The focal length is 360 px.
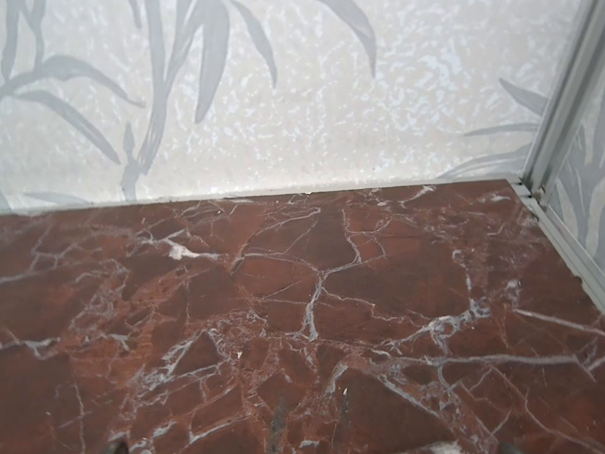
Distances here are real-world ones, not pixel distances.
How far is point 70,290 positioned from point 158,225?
12.3 cm

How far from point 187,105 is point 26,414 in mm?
364

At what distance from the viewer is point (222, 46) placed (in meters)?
0.45

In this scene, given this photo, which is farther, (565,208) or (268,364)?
(565,208)

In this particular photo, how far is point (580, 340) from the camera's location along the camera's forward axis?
12.24 inches

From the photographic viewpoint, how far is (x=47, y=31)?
0.44 m

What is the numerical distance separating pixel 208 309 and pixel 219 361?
2.42 inches

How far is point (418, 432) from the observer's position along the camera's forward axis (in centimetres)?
26.6

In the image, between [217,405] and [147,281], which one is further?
[147,281]

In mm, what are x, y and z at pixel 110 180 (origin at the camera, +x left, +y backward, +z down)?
(289, -548, -63)

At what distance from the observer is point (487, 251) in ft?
1.31

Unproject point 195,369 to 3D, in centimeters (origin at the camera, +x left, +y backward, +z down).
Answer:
(9.8, -32.0, 12.3)

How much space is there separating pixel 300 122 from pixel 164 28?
18.9 cm

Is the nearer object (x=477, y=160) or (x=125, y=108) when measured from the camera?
(x=125, y=108)

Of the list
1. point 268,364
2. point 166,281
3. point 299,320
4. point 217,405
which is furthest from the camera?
point 166,281

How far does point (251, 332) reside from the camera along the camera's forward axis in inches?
13.60

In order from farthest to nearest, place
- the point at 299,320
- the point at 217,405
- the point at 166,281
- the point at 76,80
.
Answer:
the point at 76,80, the point at 166,281, the point at 299,320, the point at 217,405

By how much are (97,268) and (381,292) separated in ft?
1.10

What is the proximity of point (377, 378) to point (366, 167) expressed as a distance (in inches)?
12.33

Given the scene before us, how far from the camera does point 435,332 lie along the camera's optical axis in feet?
1.08

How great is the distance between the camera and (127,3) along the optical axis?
0.42 m

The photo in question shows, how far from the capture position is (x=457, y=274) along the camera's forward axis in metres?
0.38

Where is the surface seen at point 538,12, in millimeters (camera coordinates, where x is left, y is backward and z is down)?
(-270, -424, -228)
